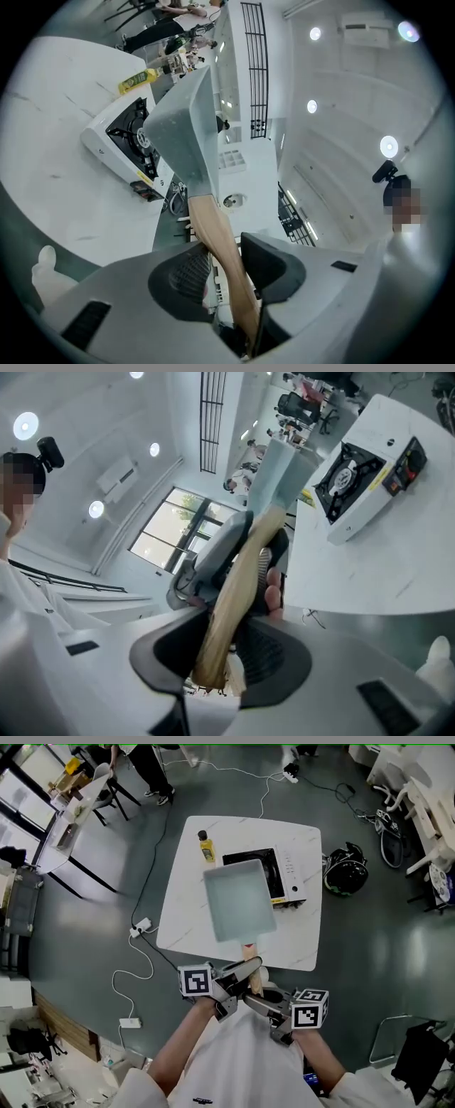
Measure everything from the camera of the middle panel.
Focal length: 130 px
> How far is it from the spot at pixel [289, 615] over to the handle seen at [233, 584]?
Somewhere around 177 cm.
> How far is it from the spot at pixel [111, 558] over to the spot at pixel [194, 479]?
Somewhere around 472 cm.
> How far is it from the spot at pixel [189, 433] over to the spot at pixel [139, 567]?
Somewhere around 529 cm.
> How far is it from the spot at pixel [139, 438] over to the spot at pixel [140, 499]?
Somewhere around 220 cm.
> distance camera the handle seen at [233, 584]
Somewhere near 9 cm.
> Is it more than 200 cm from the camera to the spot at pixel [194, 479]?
Yes.
